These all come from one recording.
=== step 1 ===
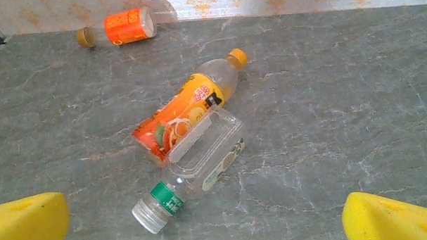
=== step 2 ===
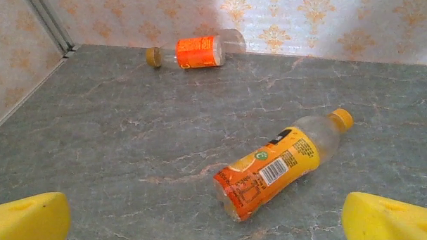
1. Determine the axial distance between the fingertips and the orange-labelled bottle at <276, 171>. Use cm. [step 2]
18.3 cm
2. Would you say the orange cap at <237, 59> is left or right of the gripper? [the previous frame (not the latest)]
Right
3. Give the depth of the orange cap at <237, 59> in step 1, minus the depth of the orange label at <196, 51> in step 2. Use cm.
-10.4 cm
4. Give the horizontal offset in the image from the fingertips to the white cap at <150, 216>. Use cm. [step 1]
Left by 6.0 cm
